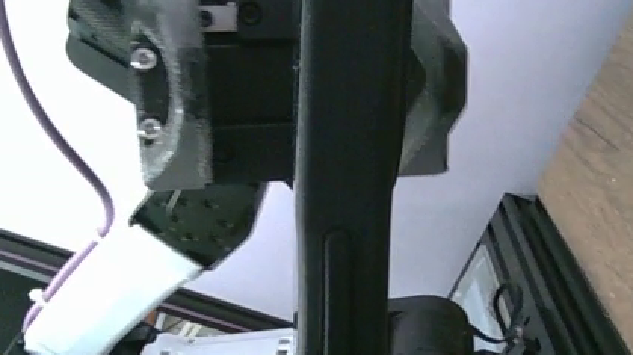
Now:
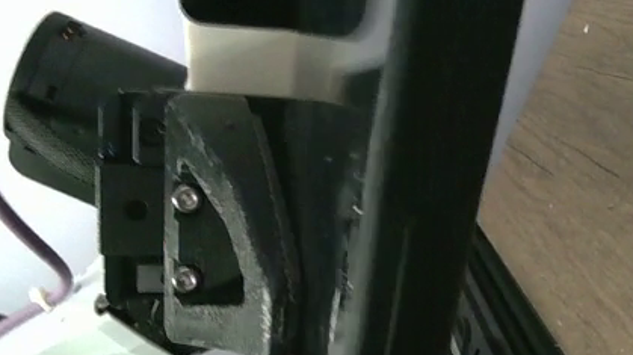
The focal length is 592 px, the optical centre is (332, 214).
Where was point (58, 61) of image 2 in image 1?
moved
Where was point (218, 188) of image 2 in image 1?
moved
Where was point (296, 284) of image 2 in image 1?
moved
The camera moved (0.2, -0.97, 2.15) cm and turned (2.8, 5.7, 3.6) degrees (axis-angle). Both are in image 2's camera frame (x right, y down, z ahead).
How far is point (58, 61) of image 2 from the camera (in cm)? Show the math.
In image 1: it moved, so can't triangulate
Depth by eye ≈ 21.9 cm
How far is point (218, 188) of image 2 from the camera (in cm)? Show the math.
In image 1: it moved, so can't triangulate
Depth by eye ≈ 12.9 cm
